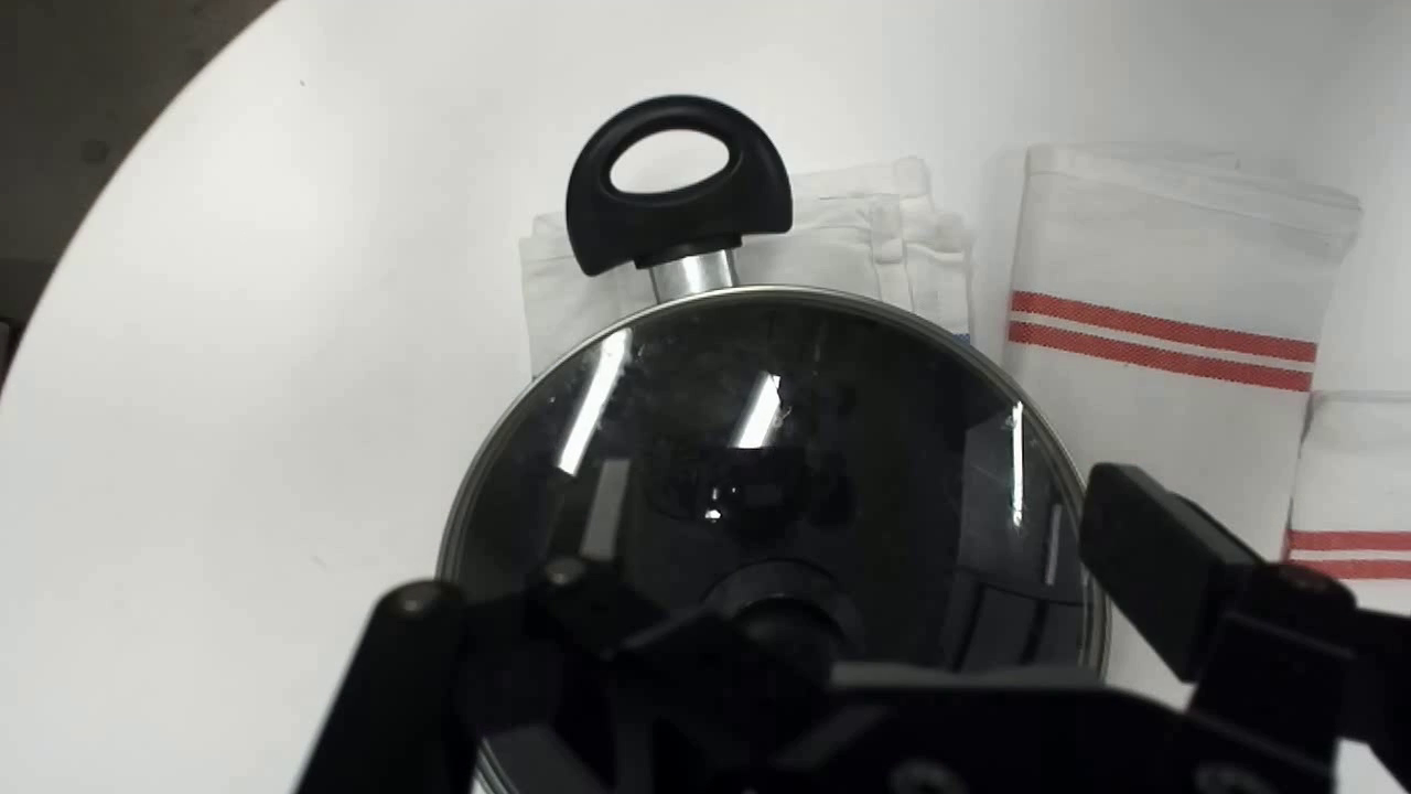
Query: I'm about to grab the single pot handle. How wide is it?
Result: about 56 mm
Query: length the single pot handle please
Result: about 79 mm
